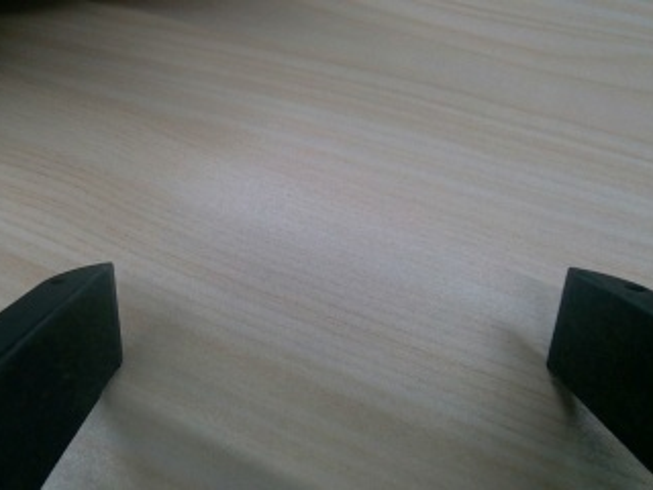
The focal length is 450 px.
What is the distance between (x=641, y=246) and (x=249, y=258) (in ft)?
0.323

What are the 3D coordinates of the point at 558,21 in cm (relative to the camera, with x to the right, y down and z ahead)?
(7.7, -7.5, 15.5)

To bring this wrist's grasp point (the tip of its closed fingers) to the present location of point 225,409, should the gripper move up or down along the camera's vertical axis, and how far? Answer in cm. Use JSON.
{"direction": "down", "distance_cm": 2.9}

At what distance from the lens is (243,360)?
0.098 metres

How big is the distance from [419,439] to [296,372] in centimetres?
2.9

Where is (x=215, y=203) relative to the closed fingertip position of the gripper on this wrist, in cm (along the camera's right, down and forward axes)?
(-2.8, -1.7, 0.2)

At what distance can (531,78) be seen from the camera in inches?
5.60

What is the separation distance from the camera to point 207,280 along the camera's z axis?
0.105 metres

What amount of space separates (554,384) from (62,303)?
99 mm

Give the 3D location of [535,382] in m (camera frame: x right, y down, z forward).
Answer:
(0.045, 0.030, 0.101)

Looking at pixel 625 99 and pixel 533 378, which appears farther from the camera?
pixel 625 99

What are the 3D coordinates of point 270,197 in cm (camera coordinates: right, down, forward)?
(-1.5, -1.3, 11.7)

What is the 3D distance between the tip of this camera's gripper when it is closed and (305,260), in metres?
0.006

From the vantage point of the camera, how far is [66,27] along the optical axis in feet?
0.462

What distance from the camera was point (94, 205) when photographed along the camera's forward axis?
11.2cm

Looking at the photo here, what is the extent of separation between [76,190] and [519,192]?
118mm

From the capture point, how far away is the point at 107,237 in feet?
0.354

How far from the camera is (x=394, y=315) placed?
105mm

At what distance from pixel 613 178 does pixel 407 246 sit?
0.062 meters

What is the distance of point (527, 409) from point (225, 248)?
0.077m

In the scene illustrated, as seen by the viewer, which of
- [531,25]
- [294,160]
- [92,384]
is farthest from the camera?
[531,25]

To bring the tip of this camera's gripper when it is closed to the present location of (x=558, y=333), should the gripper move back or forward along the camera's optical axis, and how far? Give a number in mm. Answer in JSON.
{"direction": "back", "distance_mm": 27}

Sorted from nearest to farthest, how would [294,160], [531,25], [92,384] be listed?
[92,384] → [294,160] → [531,25]

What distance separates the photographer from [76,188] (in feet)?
0.372

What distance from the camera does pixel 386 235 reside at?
0.374 ft

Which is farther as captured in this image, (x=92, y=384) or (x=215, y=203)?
(x=215, y=203)

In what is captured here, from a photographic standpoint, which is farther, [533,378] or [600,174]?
[600,174]
